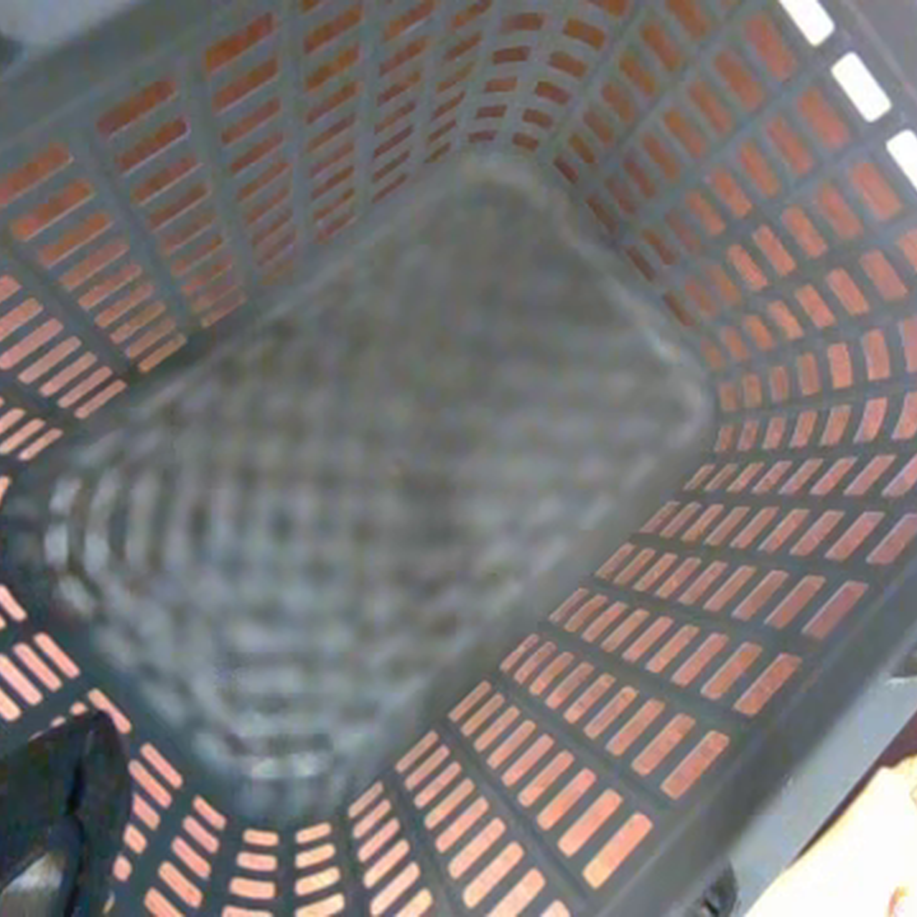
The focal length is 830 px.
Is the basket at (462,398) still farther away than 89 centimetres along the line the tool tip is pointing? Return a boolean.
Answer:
false
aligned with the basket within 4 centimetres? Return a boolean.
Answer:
false
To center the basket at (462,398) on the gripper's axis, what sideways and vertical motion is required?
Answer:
left: 4.4 centimetres and down: 10.3 centimetres
